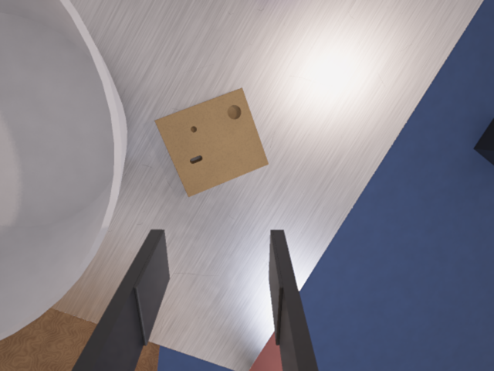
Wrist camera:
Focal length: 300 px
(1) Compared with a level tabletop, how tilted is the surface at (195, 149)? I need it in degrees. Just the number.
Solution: 0
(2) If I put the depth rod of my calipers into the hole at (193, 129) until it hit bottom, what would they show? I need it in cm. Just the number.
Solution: 0.4
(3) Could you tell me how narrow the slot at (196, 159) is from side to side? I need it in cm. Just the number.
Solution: 0.5
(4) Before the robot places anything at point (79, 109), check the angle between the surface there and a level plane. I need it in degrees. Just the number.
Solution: 0
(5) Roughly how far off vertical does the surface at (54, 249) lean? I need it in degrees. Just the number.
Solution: 9
